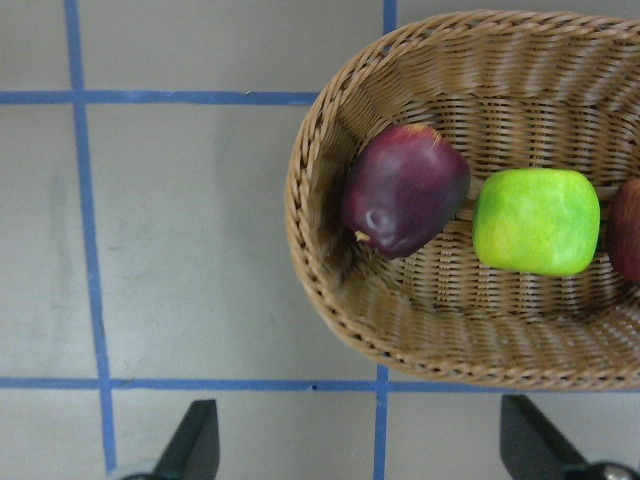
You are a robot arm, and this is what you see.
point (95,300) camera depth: 38.1 centimetres
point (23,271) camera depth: 37.6 centimetres
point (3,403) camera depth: 39.8 centimetres
